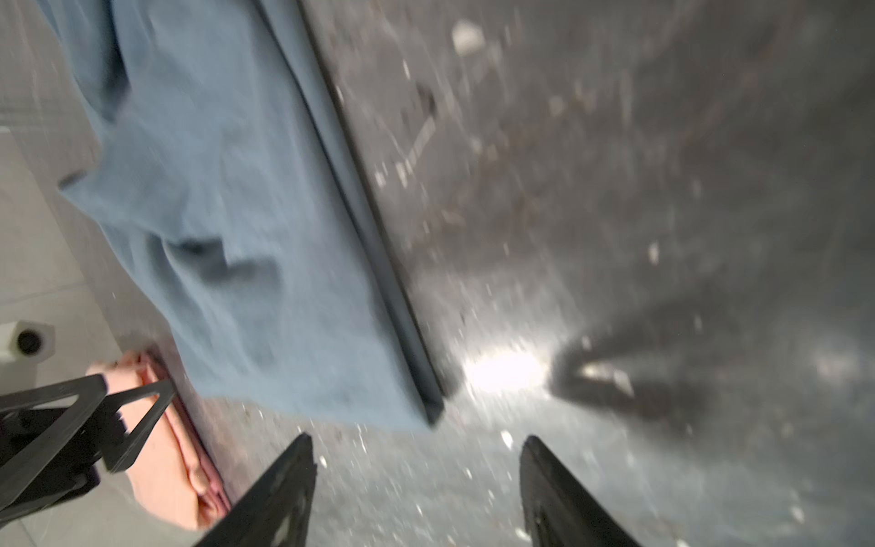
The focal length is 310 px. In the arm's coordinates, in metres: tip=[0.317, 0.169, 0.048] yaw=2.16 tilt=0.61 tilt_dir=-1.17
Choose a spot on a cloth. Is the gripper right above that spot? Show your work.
Cloth: at (223, 192)
Where the gripper would land: (468, 378)
Error right in the image ≈ -0.116 m
Error up in the image ≈ 0.064 m
Image right, in the arm's axes = (cos(yaw), sin(yaw)) = (cos(2.16), sin(2.16)) = (-0.556, 0.831)
Image up, in the arm's axes = (-sin(yaw), cos(yaw)) = (-0.831, -0.556)
Move = error right × image right + error up × image up = -0.116 × (-0.556, 0.831) + 0.064 × (-0.831, -0.556) = (0.011, -0.132) m
Target = tip + move = (0.317, 0.169) + (0.011, -0.132) = (0.328, 0.037) m
Distance to move = √(0.011² + (-0.132)²) = 0.132 m
Lined up (within 0.02 m)? 0.132 ≥ 0.02, so no
